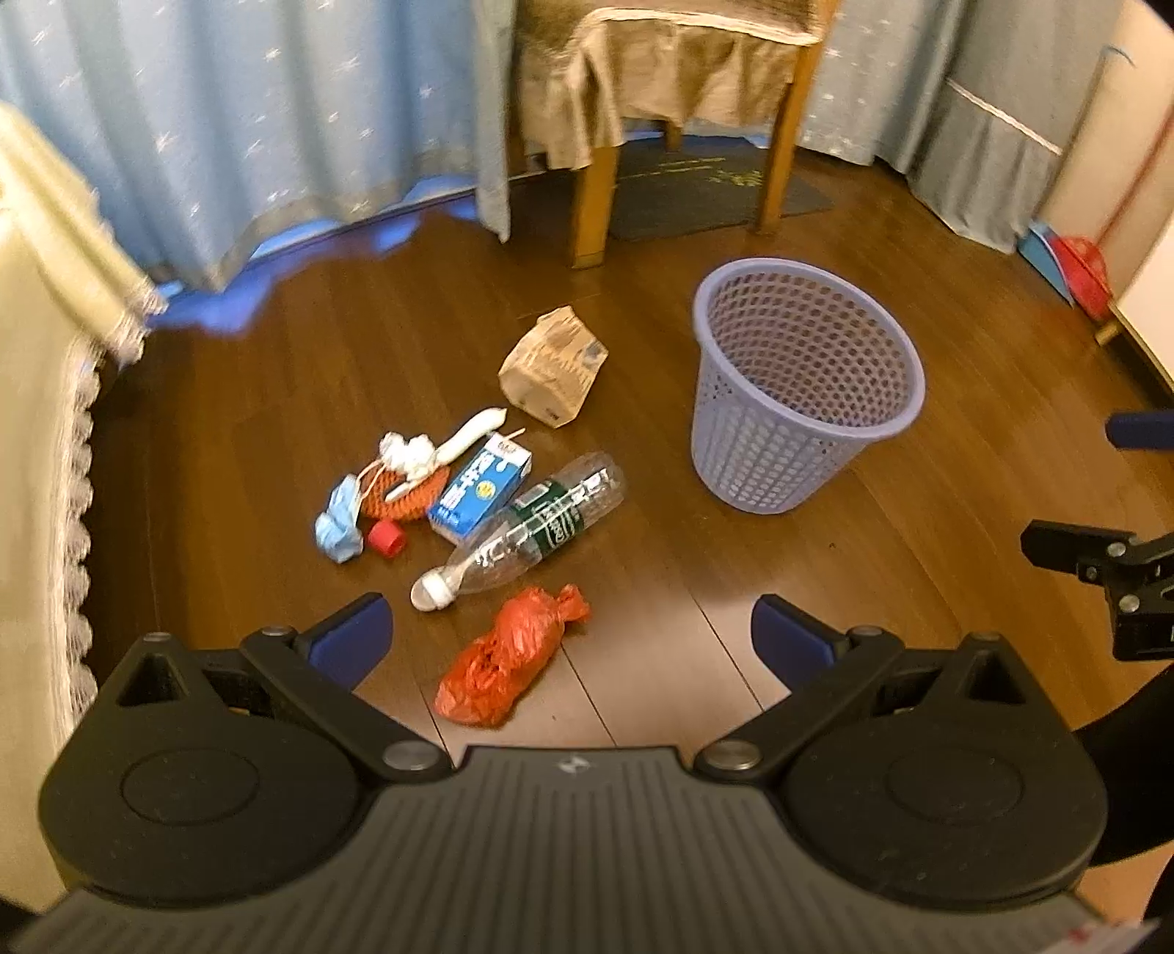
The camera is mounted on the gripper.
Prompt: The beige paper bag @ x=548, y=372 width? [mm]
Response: 95 mm

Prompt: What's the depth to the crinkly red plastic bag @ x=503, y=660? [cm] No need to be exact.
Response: 44 cm

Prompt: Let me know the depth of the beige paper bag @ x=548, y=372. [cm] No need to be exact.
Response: 60 cm

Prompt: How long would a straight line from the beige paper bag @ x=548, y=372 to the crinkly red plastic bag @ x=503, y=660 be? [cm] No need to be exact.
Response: 31 cm

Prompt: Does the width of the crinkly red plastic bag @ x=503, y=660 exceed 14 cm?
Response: no

